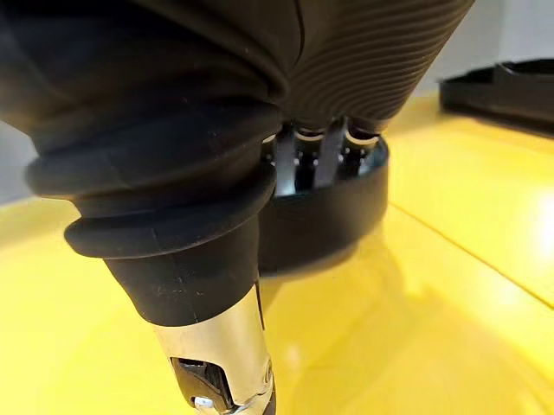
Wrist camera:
depth reading for the surface at (x=132, y=284) (mm) = 66
the surface at (x=341, y=90) depth value (mm) = 75
depth at the surface at (x=289, y=29) (mm) = 53
